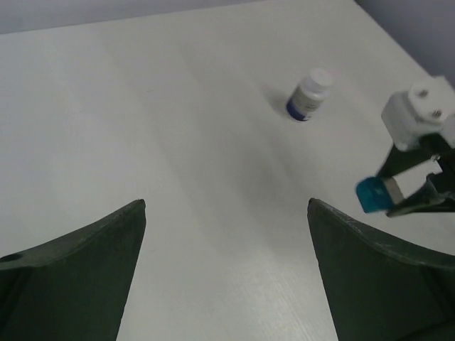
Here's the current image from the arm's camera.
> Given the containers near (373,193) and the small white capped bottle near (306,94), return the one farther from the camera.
the small white capped bottle
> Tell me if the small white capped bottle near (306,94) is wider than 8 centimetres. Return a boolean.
false
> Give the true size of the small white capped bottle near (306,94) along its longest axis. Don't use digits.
nine centimetres
